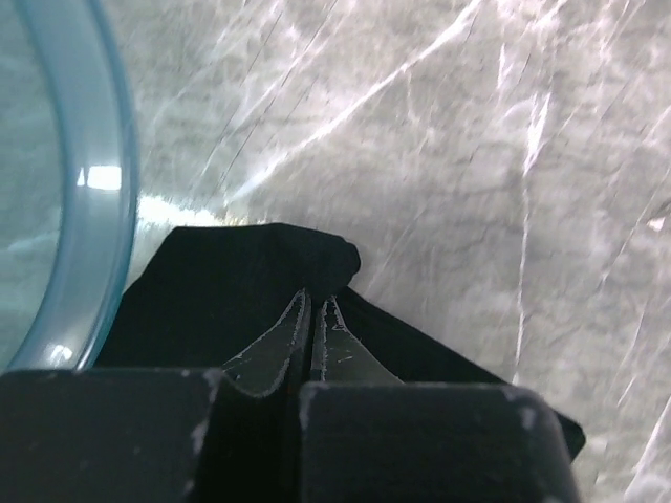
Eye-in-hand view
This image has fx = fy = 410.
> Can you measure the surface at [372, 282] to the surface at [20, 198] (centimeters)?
approx. 13.2 cm
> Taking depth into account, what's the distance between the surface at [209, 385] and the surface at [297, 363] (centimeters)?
approx. 5.4 cm
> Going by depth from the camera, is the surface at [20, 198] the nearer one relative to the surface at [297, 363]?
no
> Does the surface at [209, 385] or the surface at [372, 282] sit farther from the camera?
the surface at [372, 282]
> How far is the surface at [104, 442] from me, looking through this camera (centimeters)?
approx. 3.0 cm
